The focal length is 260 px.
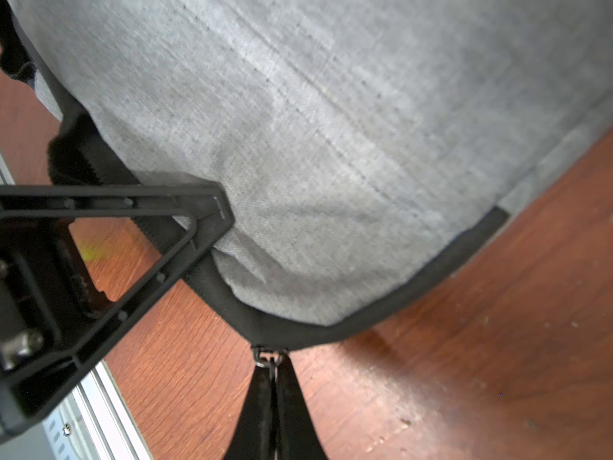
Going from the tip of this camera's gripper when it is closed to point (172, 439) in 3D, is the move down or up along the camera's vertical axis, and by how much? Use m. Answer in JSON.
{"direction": "down", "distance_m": 0.082}

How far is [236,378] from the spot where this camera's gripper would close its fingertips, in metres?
0.06

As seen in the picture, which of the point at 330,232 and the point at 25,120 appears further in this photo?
the point at 25,120

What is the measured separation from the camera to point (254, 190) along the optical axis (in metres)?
0.10

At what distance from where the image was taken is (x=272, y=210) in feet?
0.32

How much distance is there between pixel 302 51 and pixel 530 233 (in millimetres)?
92

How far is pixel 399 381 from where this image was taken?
109 millimetres

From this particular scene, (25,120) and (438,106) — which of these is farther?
(25,120)

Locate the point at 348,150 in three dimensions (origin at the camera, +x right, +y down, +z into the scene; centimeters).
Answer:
(1.3, -2.4, 8.4)

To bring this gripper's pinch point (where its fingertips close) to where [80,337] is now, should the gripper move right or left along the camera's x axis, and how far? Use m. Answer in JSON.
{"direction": "left", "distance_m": 0.074}

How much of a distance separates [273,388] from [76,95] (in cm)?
15.5

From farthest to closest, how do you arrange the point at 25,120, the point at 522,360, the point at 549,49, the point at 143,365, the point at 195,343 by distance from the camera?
the point at 25,120
the point at 143,365
the point at 195,343
the point at 522,360
the point at 549,49

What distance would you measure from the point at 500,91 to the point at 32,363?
16.7 cm

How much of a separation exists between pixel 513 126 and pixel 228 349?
0.495 feet

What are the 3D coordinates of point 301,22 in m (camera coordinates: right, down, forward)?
(-0.002, -0.064, 0.085)

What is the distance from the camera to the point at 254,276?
109mm

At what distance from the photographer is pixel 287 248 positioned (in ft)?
0.34

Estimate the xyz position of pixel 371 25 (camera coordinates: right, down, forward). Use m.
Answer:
(0.019, -0.057, 0.079)

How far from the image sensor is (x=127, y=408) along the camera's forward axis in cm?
18.4

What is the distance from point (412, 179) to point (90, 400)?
0.949 ft

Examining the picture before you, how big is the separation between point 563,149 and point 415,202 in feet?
0.13

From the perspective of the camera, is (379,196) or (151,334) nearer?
(379,196)

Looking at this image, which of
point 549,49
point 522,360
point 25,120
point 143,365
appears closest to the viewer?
point 549,49

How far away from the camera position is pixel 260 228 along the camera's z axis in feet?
0.34

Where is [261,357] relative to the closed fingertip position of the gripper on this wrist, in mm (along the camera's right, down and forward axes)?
(-11, 1, 14)

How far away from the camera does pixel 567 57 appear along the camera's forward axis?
7.3 cm

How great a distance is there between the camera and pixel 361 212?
0.293 feet
